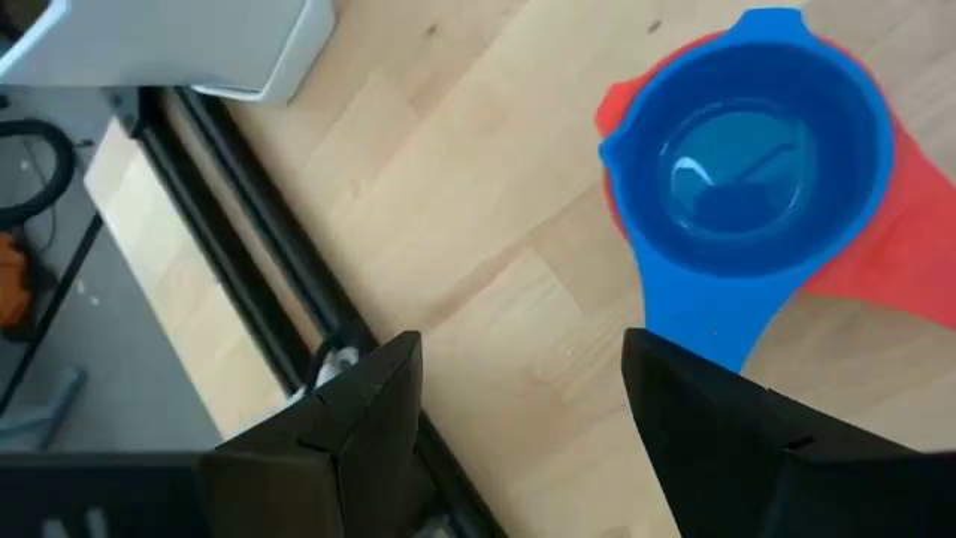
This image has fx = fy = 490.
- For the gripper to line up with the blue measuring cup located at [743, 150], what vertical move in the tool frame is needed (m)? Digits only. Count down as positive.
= -0.037
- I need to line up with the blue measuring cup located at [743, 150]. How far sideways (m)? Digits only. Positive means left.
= -0.089
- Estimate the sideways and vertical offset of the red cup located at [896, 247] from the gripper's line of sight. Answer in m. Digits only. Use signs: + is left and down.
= [-0.115, -0.014]
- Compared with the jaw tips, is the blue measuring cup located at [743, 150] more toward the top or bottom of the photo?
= top
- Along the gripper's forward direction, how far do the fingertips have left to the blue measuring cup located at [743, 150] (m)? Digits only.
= 0.091
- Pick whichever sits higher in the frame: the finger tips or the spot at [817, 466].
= the finger tips
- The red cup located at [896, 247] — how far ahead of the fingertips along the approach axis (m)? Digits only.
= 0.042
